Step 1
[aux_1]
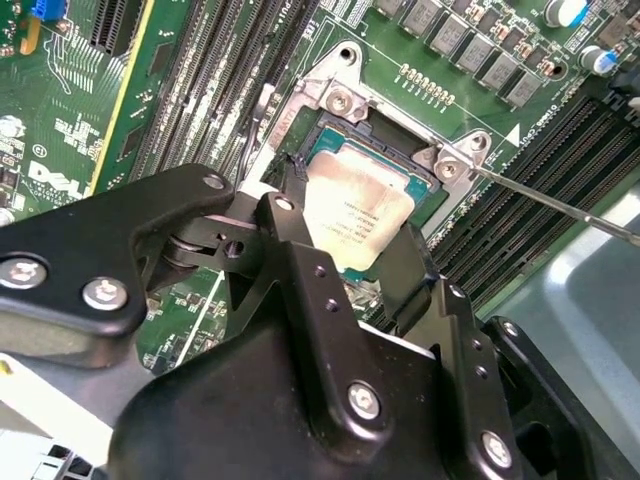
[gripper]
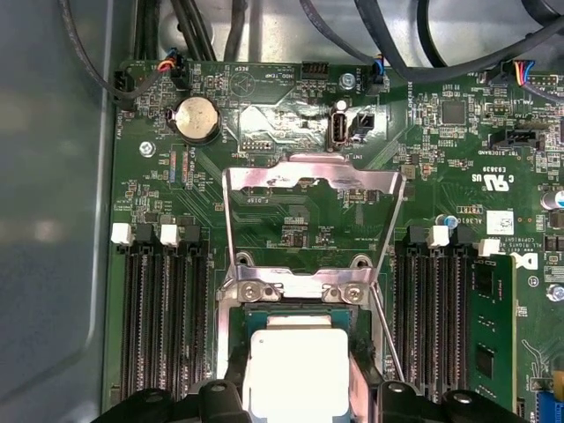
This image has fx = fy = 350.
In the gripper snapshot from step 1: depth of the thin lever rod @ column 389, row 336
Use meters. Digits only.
0.145
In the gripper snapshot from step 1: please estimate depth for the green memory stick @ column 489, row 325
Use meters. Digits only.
0.143
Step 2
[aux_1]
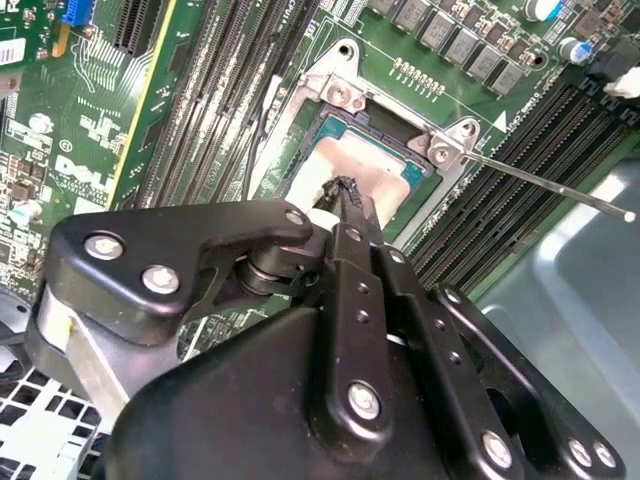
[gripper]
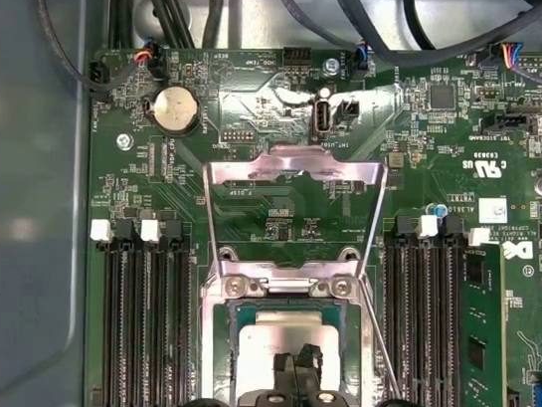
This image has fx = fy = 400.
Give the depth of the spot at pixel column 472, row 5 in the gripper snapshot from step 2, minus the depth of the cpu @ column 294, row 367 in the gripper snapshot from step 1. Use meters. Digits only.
0.057
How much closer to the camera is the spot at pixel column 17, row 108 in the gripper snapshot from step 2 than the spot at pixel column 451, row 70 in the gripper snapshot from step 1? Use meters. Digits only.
0.029
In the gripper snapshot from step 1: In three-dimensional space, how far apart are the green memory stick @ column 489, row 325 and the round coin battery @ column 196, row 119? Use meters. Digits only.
0.155
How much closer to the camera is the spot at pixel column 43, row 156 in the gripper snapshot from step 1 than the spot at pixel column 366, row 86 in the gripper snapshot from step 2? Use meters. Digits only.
0.063
